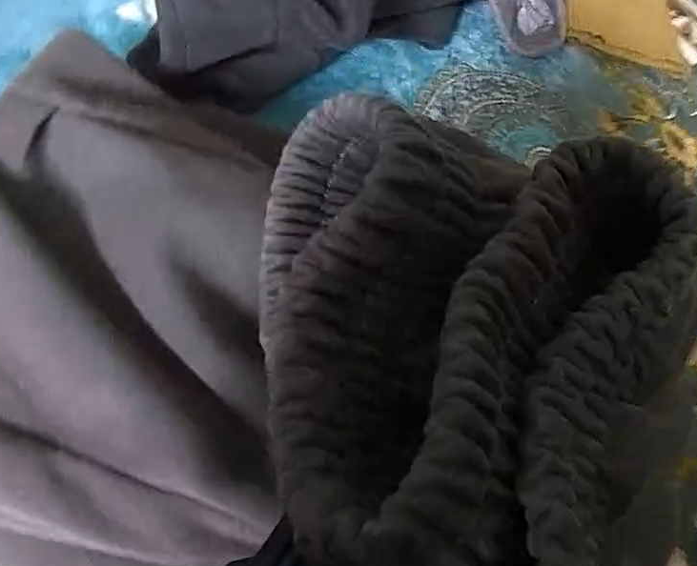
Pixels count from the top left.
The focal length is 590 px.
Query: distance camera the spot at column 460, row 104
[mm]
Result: 330 mm.
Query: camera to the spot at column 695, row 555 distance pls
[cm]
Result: 23.6 cm.
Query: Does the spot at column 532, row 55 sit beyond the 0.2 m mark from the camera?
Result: Yep.
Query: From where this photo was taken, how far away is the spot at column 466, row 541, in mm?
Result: 86 mm.
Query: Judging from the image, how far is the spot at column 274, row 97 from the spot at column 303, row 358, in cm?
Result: 21.3 cm.
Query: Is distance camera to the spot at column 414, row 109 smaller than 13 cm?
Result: Nope.
